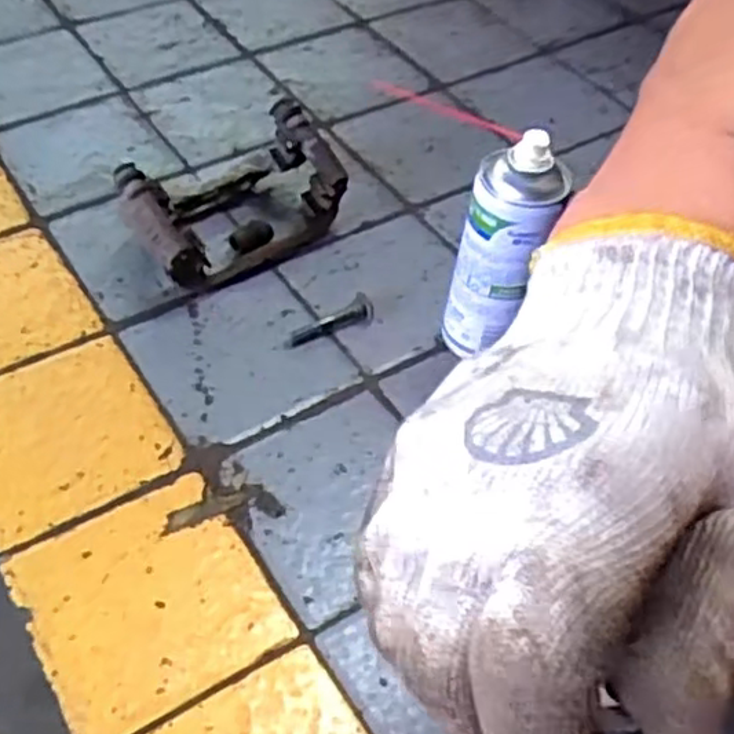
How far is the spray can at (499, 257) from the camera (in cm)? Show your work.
Edges: (546, 131), (447, 348)
True span ≈ 17.6 cm
Apparent span = √((546 − 447)² + (348 − 131)²) = 239 px
Focal length ≈ 850 px
Depth = focal length × true span / apparent span = 850 × 17.6 / 239 = 62.6 cm
